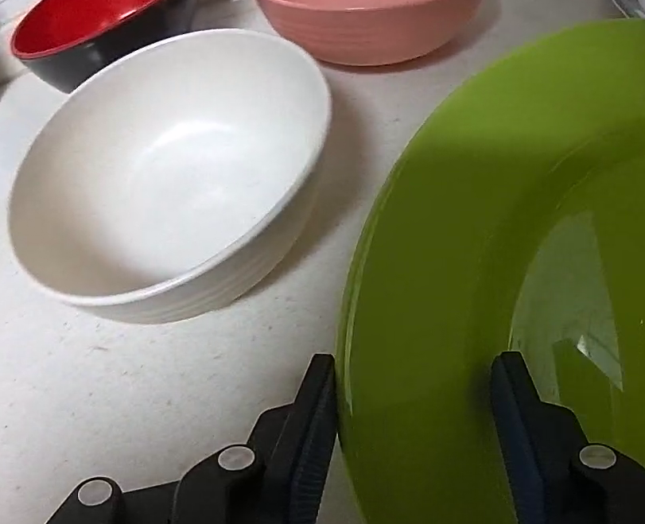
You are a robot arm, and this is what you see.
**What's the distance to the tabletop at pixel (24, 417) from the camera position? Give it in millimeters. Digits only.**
167

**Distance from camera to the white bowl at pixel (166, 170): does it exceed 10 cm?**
Yes

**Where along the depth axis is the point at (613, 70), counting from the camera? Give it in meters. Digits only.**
0.120

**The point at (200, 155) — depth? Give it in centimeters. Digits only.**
21.5

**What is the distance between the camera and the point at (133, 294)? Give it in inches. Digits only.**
4.9

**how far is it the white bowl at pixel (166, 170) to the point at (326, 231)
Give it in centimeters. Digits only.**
8.3

